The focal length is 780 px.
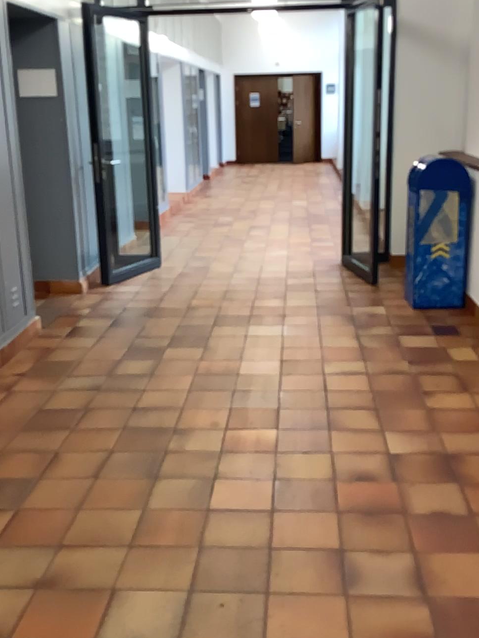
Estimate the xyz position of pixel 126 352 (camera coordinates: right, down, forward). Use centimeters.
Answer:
(-70, 21, 489)

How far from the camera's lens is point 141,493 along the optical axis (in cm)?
316

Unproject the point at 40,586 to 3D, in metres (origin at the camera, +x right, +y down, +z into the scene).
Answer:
(-0.64, 0.87, 2.57)

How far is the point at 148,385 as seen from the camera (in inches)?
171

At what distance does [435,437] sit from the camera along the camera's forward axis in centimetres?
360

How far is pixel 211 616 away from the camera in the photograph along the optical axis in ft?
7.86

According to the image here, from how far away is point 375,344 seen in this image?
4948 mm

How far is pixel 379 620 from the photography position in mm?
2361

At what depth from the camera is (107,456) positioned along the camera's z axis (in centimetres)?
350

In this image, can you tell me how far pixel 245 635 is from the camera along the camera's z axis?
231cm

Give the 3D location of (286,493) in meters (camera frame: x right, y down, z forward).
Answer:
(0.19, 0.69, 3.13)

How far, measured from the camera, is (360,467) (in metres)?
3.34
